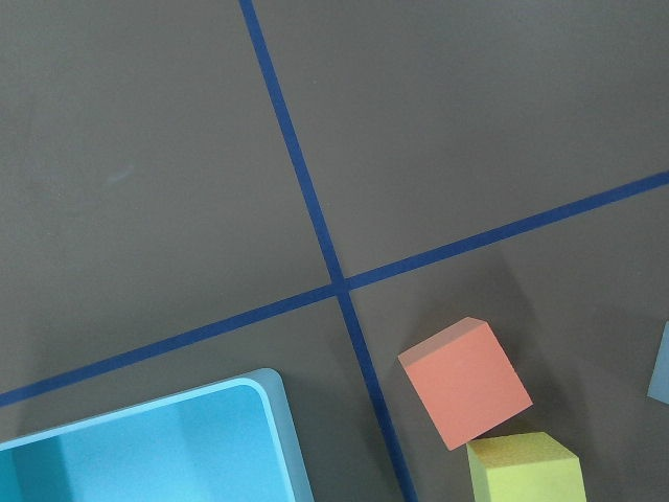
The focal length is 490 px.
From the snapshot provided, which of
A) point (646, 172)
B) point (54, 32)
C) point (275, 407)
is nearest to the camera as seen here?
point (275, 407)

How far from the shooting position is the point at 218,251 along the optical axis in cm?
39.2

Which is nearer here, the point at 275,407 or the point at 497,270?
the point at 275,407

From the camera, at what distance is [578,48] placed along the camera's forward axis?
15.35 inches

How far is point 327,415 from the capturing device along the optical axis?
38.0 centimetres

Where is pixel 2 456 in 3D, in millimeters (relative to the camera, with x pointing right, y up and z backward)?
(-263, -161, -382)

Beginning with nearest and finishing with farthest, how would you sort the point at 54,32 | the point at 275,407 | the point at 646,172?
1. the point at 275,407
2. the point at 646,172
3. the point at 54,32

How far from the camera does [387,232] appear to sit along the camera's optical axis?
38.7 cm

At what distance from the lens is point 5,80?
41.0cm

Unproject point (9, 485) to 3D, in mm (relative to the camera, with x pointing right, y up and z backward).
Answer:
(-256, -184, -380)

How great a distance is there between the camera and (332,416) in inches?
14.96

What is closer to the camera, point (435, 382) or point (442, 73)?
point (435, 382)

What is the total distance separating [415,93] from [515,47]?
8.9cm

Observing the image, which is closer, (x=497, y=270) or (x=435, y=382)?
(x=435, y=382)

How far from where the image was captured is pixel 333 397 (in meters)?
0.381

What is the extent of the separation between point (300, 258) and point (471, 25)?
0.236m

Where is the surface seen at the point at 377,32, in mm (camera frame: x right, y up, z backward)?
(36, 180, -398)

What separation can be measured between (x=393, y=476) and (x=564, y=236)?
0.229 meters

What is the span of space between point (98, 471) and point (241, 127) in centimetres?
29.8

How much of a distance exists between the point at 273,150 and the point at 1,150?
0.230 meters

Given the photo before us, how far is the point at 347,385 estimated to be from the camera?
38.1 centimetres

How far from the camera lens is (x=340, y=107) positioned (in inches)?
15.56

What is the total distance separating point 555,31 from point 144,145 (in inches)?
13.69
